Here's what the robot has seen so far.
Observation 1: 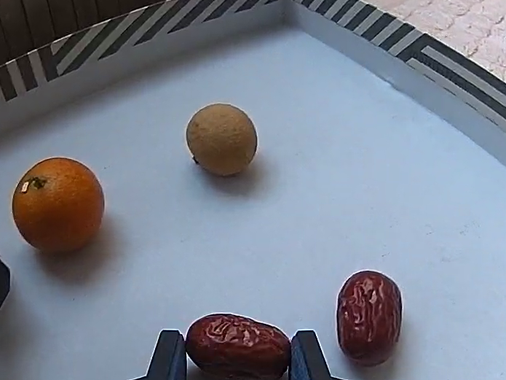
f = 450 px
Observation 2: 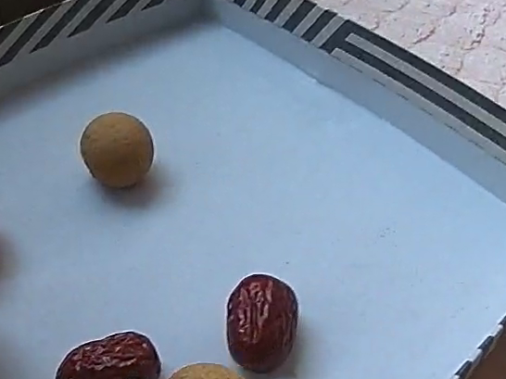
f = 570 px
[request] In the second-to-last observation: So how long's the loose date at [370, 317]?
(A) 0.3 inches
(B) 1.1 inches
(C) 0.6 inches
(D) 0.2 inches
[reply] (B)
